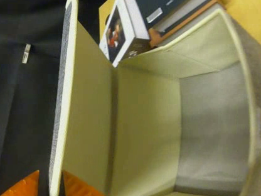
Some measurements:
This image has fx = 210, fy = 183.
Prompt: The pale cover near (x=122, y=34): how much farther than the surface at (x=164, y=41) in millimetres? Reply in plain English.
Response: 95 mm farther.

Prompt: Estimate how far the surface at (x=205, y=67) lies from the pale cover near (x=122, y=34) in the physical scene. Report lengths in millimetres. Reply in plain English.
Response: Roughly 234 mm in a straight line.

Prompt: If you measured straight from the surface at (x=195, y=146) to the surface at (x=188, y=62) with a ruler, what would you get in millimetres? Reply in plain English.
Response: About 167 mm, straight-line.

